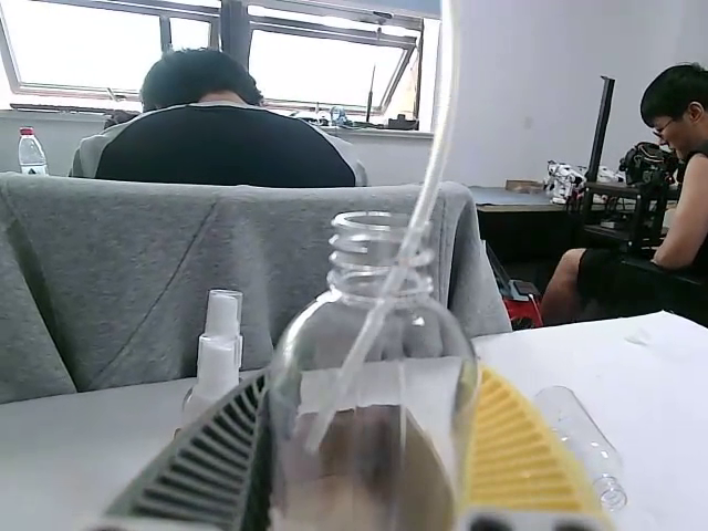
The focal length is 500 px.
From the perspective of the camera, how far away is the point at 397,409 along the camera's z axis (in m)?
0.094

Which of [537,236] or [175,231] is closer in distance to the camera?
[175,231]

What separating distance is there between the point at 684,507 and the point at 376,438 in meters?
0.343

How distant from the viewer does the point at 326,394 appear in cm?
9.5

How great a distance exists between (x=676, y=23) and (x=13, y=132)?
3.649 metres

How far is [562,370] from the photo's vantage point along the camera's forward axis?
1.707ft

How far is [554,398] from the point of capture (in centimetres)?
46.2

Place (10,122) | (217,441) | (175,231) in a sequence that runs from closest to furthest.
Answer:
(217,441)
(175,231)
(10,122)

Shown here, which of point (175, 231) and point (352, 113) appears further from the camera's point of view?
point (352, 113)

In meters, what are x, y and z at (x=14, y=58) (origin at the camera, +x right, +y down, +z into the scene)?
(-1.538, -0.942, 2.246)

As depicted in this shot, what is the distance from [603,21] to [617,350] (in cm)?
302.4

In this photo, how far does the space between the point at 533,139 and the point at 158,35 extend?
2.125 meters

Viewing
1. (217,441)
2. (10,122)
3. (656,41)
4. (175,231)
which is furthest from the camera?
(656,41)

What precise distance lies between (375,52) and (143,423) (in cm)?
268.5

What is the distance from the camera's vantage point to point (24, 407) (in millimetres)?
437

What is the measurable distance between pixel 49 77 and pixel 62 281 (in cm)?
238.1

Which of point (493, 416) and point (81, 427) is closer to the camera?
point (493, 416)

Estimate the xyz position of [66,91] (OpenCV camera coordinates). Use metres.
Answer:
(-1.346, -0.818, 2.336)

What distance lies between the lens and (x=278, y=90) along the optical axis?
2.700 m

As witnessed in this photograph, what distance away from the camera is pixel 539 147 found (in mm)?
3025

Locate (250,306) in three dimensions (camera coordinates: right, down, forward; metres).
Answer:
(-0.103, 0.039, 0.488)

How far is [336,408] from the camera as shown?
0.095 metres

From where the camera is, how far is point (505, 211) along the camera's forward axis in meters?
2.179
